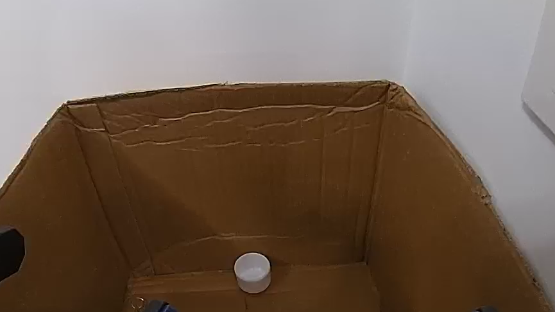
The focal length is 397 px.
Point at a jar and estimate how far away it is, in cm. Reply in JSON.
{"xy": [254, 273], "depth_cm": 38.0}
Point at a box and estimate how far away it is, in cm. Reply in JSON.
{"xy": [254, 128], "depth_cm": 31.5}
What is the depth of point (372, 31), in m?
0.295
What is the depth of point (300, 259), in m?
0.417
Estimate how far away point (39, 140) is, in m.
0.231
